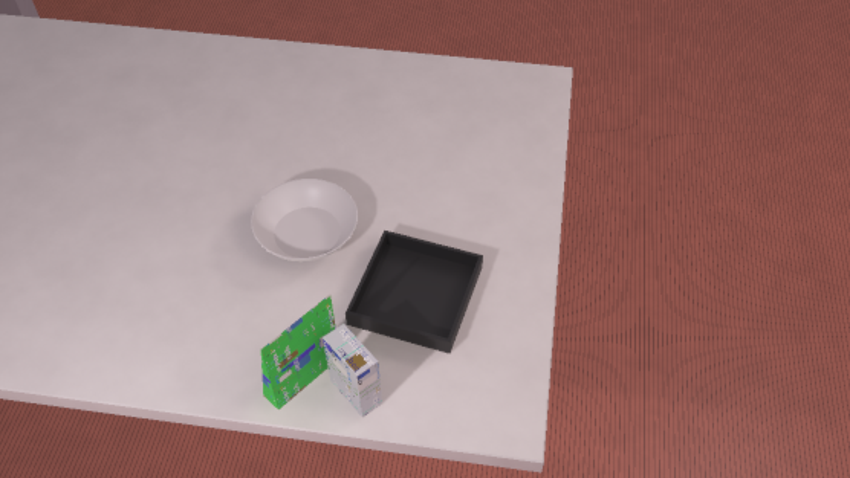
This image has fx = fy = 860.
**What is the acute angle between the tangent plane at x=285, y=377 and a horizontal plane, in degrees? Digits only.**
90

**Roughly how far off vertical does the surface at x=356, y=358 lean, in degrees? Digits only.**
89

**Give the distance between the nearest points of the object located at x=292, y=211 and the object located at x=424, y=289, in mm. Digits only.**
36

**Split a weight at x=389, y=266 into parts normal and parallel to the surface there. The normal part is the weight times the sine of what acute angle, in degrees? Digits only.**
89

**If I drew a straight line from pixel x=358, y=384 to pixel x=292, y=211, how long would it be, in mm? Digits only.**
354

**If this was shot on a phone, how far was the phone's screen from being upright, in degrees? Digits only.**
51

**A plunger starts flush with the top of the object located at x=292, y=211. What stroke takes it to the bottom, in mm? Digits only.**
31

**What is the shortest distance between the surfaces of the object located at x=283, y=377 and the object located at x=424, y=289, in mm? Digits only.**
40

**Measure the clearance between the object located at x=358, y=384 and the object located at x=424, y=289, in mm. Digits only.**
59

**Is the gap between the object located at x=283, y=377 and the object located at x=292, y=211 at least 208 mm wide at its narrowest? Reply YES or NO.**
NO

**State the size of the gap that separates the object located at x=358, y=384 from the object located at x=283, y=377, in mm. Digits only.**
16

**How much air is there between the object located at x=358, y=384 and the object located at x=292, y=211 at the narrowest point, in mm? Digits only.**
156

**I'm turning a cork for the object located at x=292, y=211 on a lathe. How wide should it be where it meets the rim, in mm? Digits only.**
143

